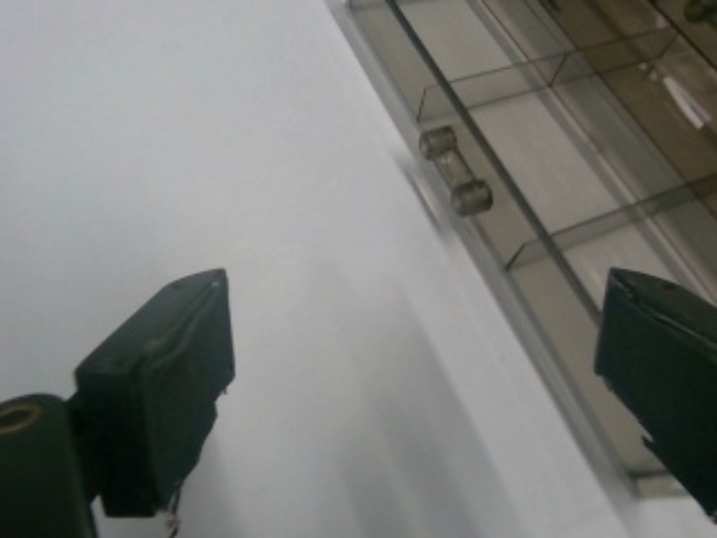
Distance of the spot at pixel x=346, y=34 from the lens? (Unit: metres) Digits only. 0.215
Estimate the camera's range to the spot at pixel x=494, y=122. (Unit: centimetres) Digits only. 20.2
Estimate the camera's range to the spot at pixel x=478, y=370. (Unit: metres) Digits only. 0.156
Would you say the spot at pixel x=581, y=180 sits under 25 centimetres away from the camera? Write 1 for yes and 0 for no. 1
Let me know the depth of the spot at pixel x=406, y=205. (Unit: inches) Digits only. 7.1
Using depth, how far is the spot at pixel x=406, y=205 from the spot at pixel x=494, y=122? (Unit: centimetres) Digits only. 5.9
